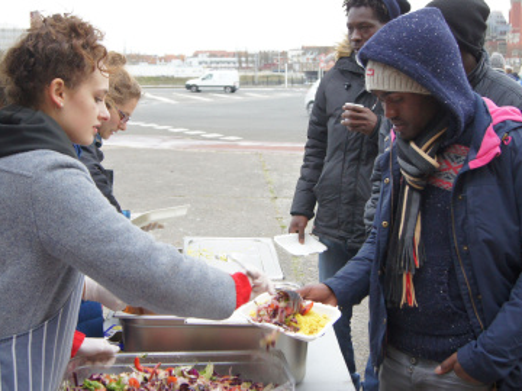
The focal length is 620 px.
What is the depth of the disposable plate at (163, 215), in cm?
310.2
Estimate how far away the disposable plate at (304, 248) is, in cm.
310.6
